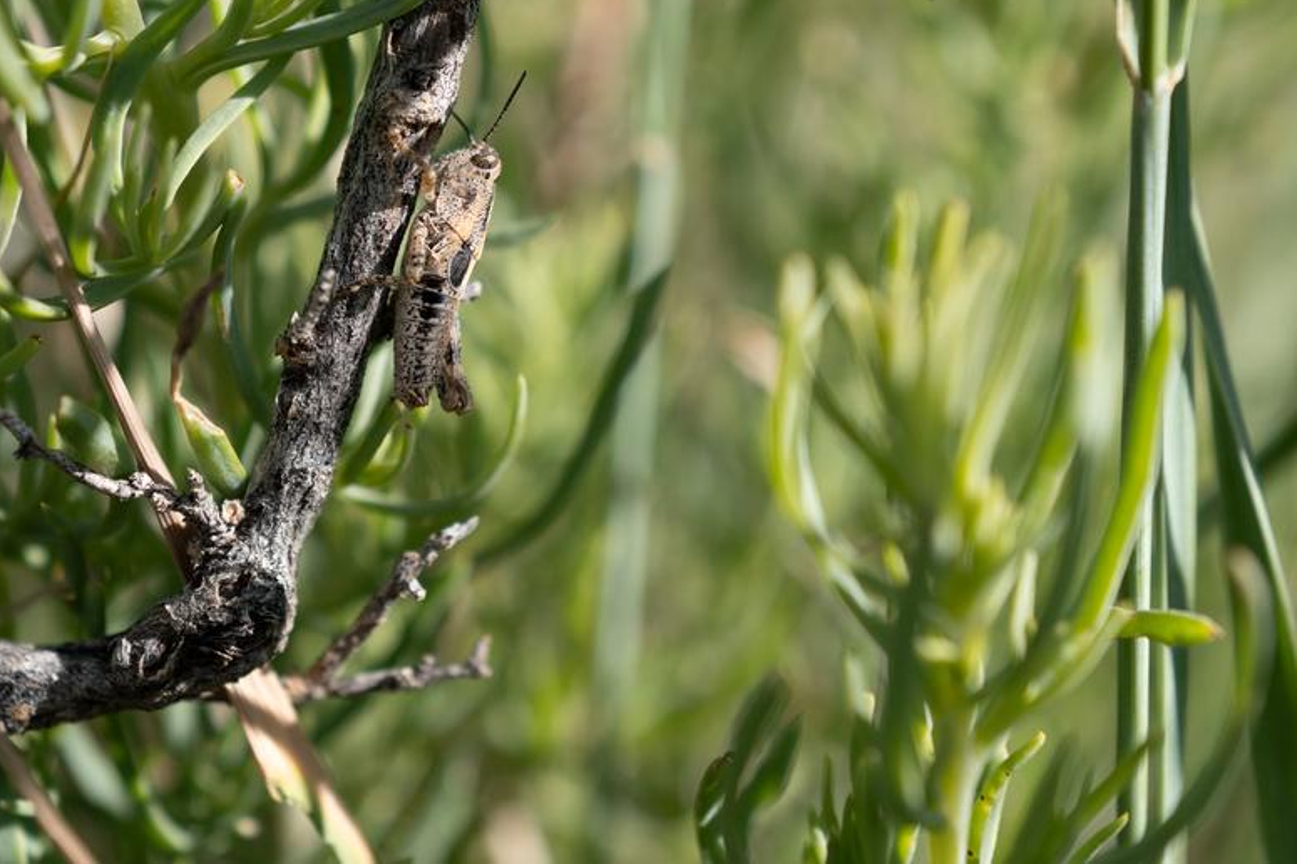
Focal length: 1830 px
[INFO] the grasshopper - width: 8 mm
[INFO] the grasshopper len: 28 mm
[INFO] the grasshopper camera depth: 153 mm
